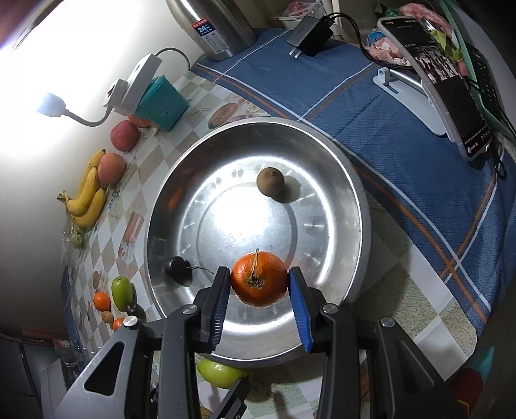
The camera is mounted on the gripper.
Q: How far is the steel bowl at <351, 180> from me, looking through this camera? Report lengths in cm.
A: Estimated at 12.8 centimeters.
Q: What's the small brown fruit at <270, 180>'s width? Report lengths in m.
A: Around 0.025 meters across.
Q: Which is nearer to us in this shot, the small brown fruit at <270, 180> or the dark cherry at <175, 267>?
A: Pretty sure it's the small brown fruit.
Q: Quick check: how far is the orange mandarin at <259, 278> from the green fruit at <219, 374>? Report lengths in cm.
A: Looks like 10.6 centimeters.
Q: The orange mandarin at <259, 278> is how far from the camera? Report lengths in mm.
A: 113 millimeters from the camera.
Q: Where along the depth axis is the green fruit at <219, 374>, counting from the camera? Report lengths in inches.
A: I'd say 5.2 inches.
